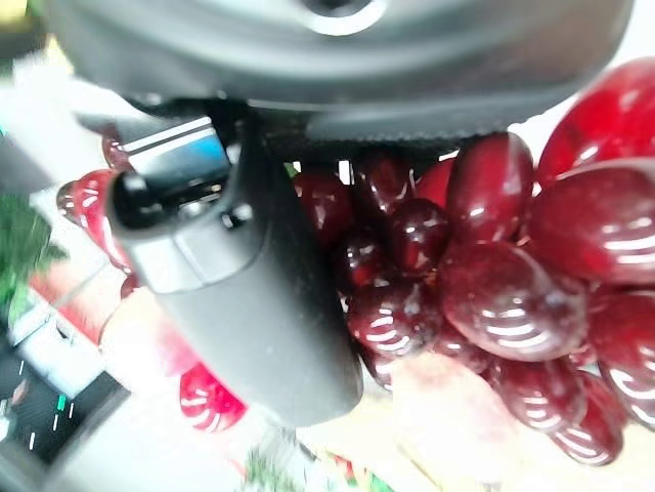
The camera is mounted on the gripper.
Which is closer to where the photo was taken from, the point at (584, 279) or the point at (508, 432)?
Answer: The point at (584, 279) is nearer.
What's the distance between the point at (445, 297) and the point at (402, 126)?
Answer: I get 4.0 cm.
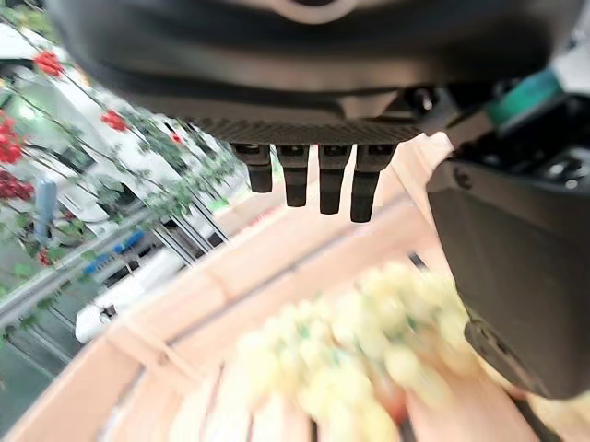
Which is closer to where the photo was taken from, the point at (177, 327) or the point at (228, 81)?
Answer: The point at (228, 81) is nearer.
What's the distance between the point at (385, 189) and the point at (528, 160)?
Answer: I get 24.8 cm.
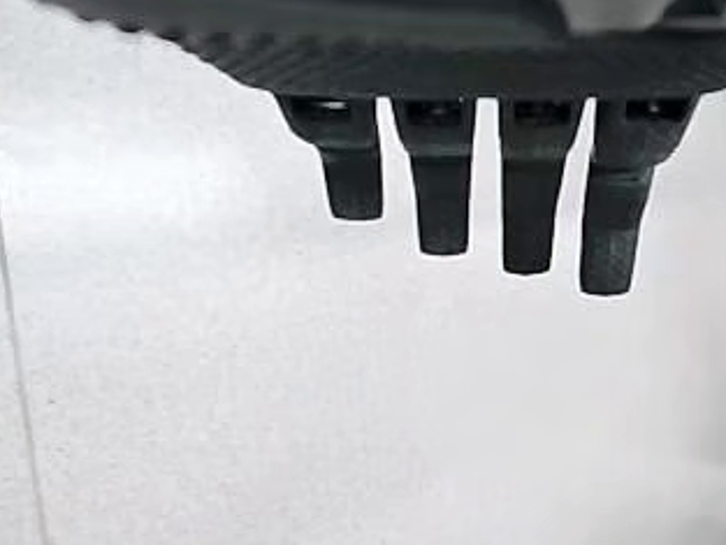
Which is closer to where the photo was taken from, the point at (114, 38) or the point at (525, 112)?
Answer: The point at (525, 112) is nearer.
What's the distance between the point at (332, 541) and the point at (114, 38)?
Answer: I get 52.7 cm.
